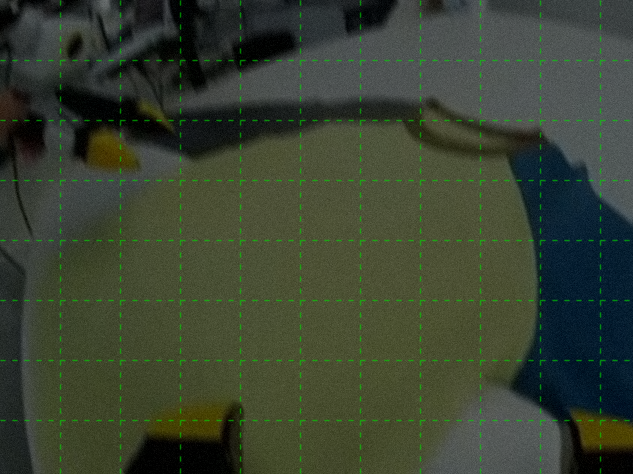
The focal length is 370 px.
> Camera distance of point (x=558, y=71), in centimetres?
40.8
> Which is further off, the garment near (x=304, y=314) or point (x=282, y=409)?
garment near (x=304, y=314)
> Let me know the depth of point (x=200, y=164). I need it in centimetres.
36.2
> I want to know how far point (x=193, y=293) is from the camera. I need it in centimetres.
23.1
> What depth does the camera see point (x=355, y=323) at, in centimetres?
18.4
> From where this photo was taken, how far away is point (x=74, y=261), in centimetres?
30.5
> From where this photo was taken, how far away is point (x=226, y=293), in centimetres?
22.3
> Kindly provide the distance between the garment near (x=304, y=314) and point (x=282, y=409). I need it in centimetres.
5.5
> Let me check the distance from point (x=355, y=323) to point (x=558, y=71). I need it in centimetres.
47.7
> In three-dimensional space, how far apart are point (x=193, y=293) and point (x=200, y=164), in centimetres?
17.4
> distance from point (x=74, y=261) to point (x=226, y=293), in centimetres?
19.8
